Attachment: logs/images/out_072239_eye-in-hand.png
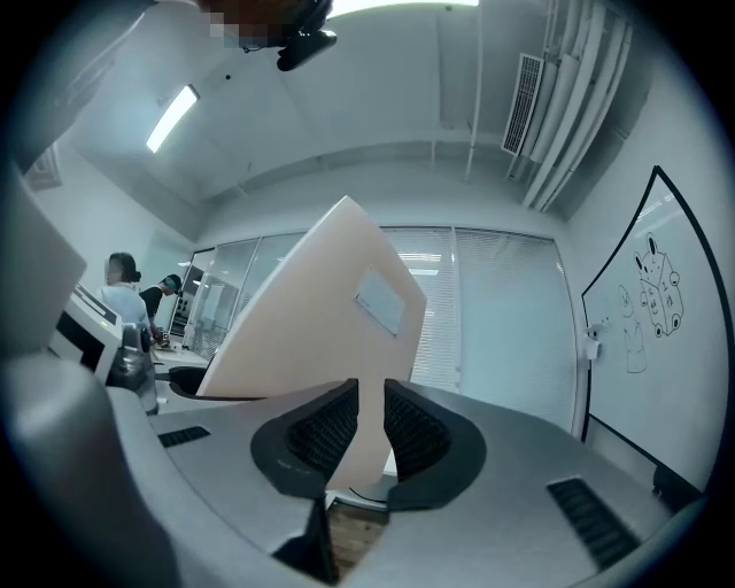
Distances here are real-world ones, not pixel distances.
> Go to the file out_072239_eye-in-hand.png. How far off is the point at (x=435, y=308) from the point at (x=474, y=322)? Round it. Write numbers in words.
Thirty-one centimetres.
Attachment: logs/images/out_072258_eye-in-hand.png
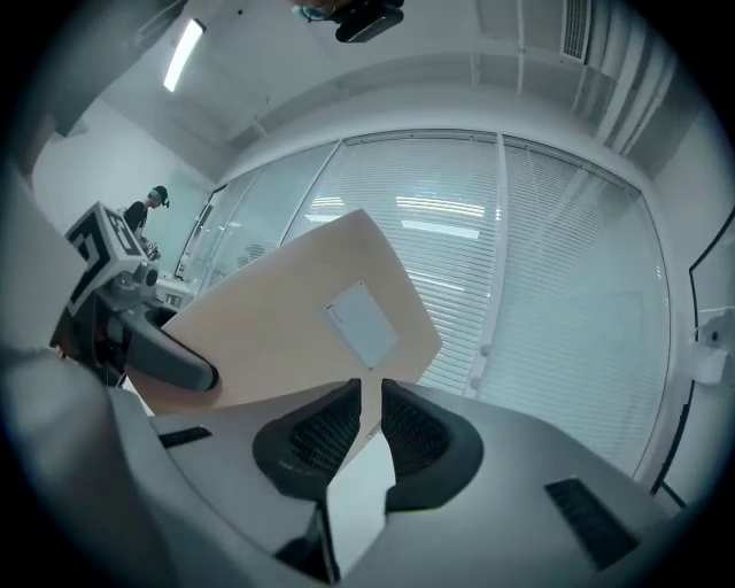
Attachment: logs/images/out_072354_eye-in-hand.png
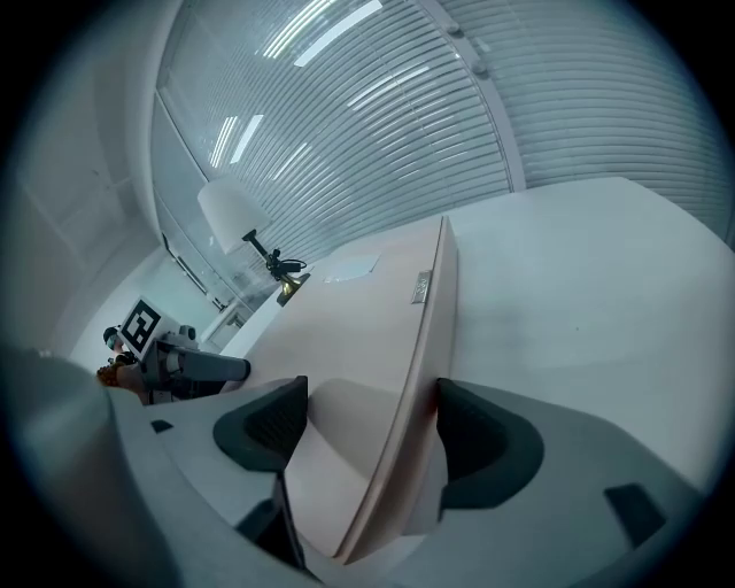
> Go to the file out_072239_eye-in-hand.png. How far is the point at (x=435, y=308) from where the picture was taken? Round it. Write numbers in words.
One hundred twenty-five centimetres.
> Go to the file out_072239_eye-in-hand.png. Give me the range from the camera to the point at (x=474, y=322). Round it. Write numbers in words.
One hundred fourteen centimetres.
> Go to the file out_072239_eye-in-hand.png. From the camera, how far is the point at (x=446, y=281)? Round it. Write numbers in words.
One hundred thirty centimetres.
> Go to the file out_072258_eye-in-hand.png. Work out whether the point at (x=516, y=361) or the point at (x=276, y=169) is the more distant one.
The point at (x=276, y=169).
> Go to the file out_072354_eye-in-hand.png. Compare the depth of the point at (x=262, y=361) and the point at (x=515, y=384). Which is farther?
The point at (x=262, y=361).
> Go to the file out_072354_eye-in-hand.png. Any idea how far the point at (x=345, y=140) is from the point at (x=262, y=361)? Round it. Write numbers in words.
Fifty-four centimetres.
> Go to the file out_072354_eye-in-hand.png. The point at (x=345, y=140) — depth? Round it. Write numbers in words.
Thirty-nine centimetres.
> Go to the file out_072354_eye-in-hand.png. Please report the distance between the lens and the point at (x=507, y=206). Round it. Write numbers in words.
Twenty-eight centimetres.
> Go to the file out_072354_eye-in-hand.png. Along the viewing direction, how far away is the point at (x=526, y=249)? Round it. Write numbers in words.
Eighteen centimetres.
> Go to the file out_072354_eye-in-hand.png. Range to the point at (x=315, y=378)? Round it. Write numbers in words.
Eleven centimetres.
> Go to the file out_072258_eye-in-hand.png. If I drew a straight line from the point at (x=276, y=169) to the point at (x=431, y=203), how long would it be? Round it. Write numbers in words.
One hundred fifty-seven centimetres.
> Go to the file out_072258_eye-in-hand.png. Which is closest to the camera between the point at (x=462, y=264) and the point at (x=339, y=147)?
The point at (x=462, y=264).
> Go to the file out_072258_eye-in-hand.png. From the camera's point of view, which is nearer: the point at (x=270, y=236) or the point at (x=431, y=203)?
The point at (x=431, y=203).
